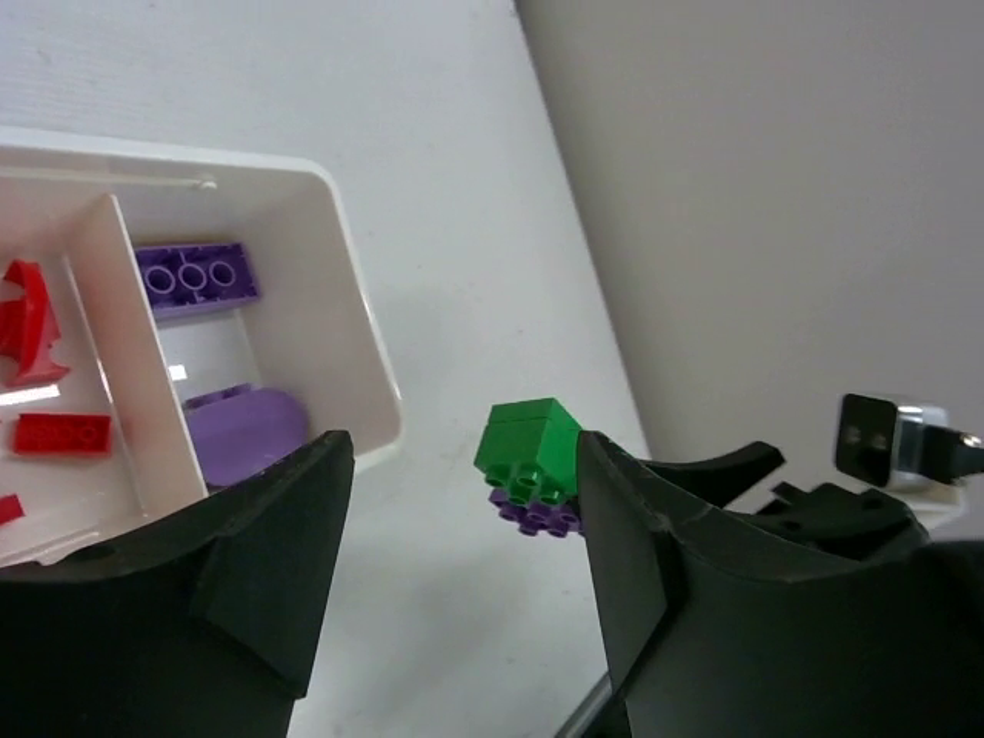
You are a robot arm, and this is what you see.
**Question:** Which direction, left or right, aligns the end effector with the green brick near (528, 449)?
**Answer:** right

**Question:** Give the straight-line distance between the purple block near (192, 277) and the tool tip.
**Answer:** 8.4 inches

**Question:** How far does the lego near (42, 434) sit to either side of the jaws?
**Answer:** left by 7.0 inches

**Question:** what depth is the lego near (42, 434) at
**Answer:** 9.5 inches

